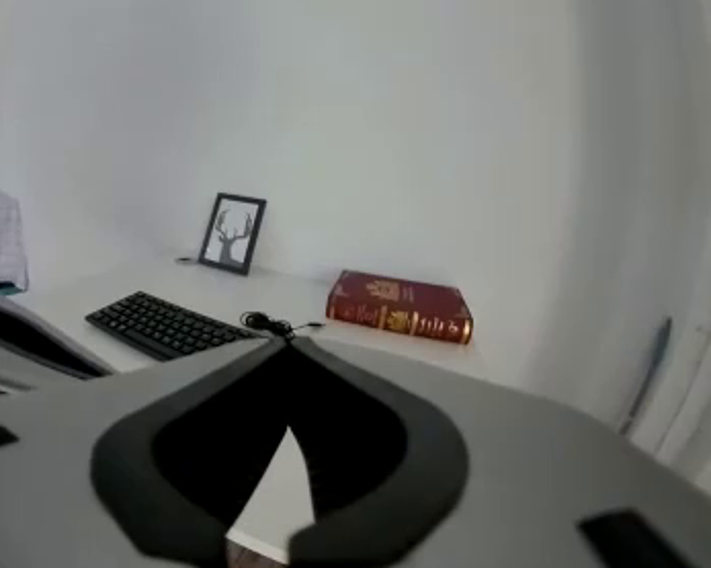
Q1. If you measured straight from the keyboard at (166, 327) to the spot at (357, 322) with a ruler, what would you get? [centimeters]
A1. From the keyboard at (166, 327) to the spot at (357, 322) it is 34.0 cm.

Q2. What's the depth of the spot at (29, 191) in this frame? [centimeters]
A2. Along the camera's viewing axis, the spot at (29, 191) is 96.6 cm out.

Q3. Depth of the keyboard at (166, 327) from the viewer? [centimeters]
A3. In this image, the depth of the keyboard at (166, 327) is roughly 43.8 cm.

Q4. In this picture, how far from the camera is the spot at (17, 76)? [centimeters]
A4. The spot at (17, 76) lies at roughly 79.2 cm from the camera.

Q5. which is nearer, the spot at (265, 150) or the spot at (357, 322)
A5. Between the spot at (265, 150) and the spot at (357, 322), the lens is nearest to the spot at (357, 322).

